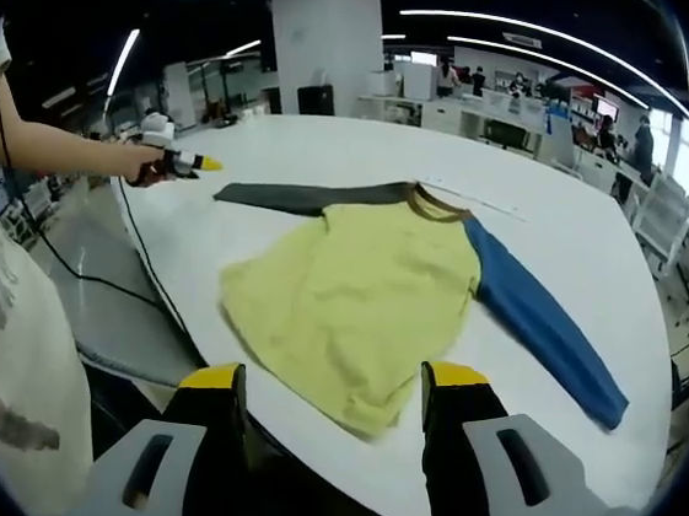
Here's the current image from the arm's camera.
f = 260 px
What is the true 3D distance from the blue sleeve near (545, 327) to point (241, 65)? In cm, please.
697.0 centimetres
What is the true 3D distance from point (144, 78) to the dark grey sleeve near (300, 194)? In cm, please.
616.5 centimetres
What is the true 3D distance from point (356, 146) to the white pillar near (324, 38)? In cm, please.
255.9 centimetres
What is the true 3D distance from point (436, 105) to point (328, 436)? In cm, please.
255.7 centimetres
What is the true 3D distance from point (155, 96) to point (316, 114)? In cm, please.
440.1 centimetres
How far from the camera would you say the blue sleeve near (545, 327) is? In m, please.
0.256 metres
